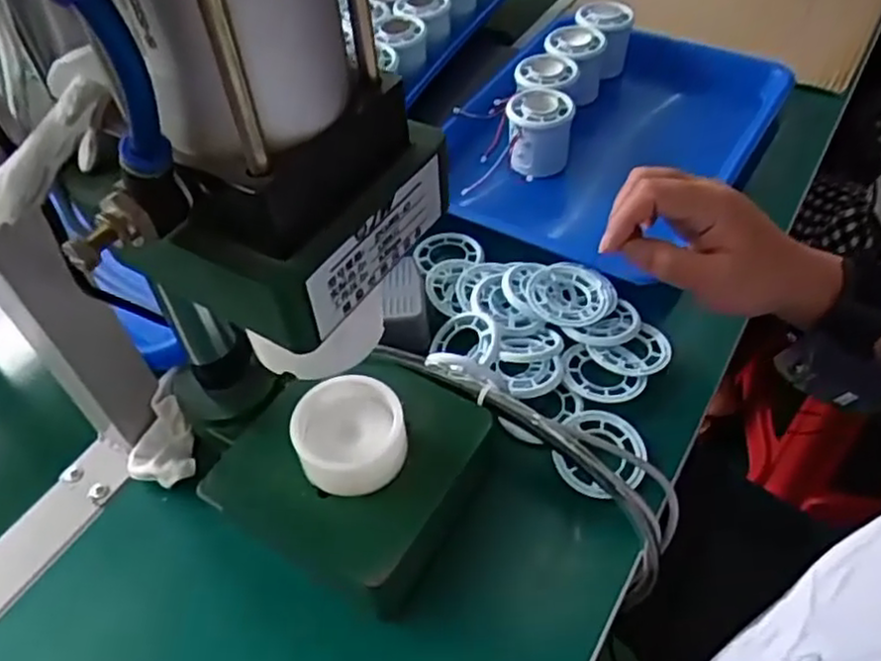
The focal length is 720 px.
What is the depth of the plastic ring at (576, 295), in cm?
50.6
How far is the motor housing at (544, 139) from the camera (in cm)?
60.9
